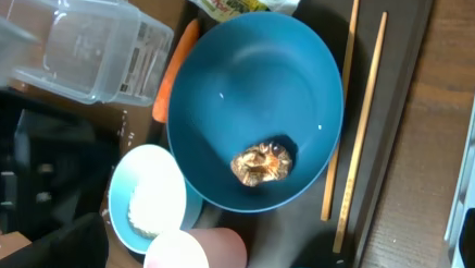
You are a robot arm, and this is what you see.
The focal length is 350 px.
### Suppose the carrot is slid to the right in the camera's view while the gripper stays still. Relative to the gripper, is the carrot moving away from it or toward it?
toward it

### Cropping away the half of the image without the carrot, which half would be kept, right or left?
left

